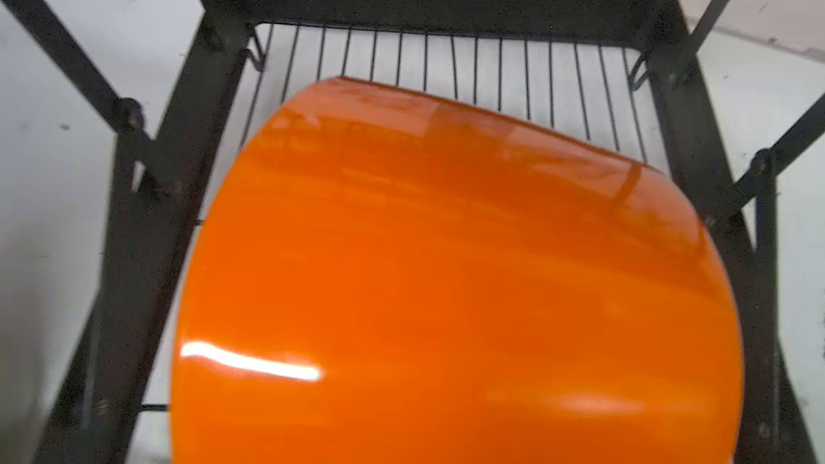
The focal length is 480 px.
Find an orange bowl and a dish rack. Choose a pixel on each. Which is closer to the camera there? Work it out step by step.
Orange bowl: at (456, 358), depth: about 6.2 cm
Dish rack: at (564, 50), depth: about 35.6 cm
Compare the depths: 6.2 < 35.6
Closer to the camera: orange bowl
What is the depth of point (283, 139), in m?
0.072
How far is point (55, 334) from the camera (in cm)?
24.9
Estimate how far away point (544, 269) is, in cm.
6.7
